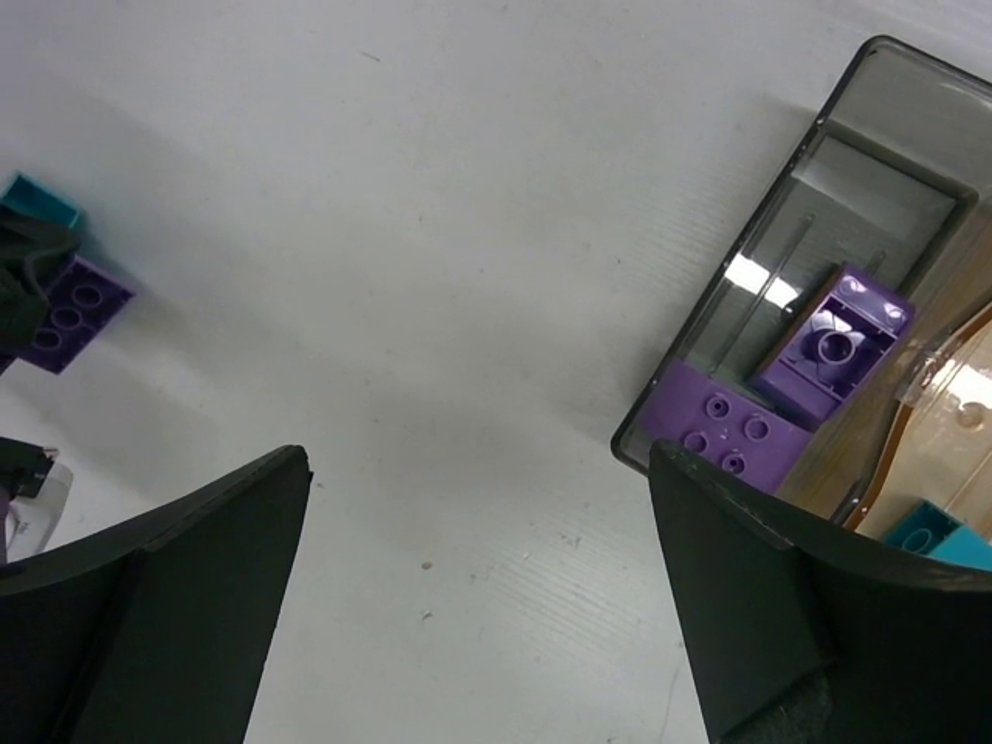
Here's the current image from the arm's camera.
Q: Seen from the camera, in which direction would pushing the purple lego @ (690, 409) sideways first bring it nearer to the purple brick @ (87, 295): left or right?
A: left
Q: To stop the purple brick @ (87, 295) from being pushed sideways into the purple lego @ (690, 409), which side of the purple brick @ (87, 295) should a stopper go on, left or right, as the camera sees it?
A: right
